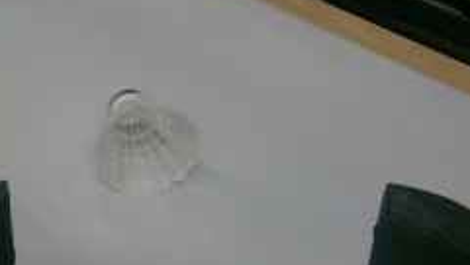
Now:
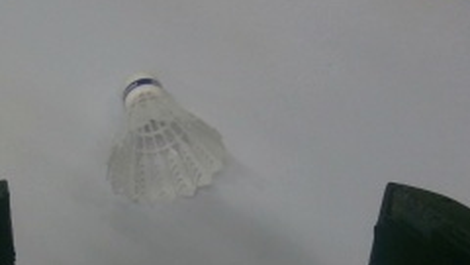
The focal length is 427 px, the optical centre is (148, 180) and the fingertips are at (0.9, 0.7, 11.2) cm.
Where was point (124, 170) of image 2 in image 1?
[107, 167]
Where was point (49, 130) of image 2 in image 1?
[41, 131]
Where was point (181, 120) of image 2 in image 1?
[159, 126]
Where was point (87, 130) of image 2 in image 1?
[75, 133]
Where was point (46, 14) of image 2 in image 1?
[41, 37]
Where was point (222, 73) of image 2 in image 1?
[195, 94]
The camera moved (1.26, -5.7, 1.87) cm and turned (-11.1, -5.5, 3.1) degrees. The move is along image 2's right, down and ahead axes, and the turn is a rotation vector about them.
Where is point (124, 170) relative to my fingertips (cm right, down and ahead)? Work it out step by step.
Same point in image 1: (107, 167)
Lens distortion: small
Without the rotation = (107, 167) rotated by (11.1, 5.5, -3.1) degrees = (145, 84)
Parallax in y = 84 - 170 = -86 px
Pixels from centre = 84 - 180 = -96 px
Depth = (focal length × move down - pixels from centre × move ahead) / parallax = (427 × (-5.7) - (-96) × 1.87) / (-86) = (-2433.9 - (-179.52)) / (-86) = -2254.38 / (-86) = 26.2 cm
Right of the camera = (x - centre x) × depth / focal length = (124 - 148) × 26.2 / 427 = -1.5 cm
Down from the camera = (y - centre y) × depth / focal length = (170 - 180) × 26.2 / 427 = -0.6 cm
Offset = (right, down, depth) - fingertips = (-1.5, -0.6, 26.2) - (0.9, 0.7, 11.2) = (-2.4, -1.3, 15.0) cm
Would the fingertips close on that exact spot? no
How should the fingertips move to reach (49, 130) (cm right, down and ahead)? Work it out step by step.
Same point in image 1: (41, 131)
Lens distortion: small
Without the rotation = (41, 131) rotated by (11.1, 5.5, -3.1) degrees = (76, 51)
Parallax in y = 51 - 130 = -79 px
Pixels from centre = 51 - 180 = -129 px
Depth = (focal length × move down - pixels from centre × move ahead) / parallax = (427 × (-5.7) - (-129) × 1.87) / (-79) = (-2433.9 - (-241.23)) / (-79) = -2192.67 / (-79) = 27.8 cm
Right of the camera = (x - centre x) × depth / focal length = (49 - 148) × 27.8 / 427 = -6.4 cm
Down from the camera = (y - centre y) × depth / focal length = (130 - 180) × 27.8 / 427 = -3.3 cm
Offset = (right, down, depth) - fingertips = (-6.4, -3.3, 27.8) - (0.9, 0.7, 11.2) = (-7.3, -4.0, 16.6) cm
Would the fingertips close on that exact spot? no
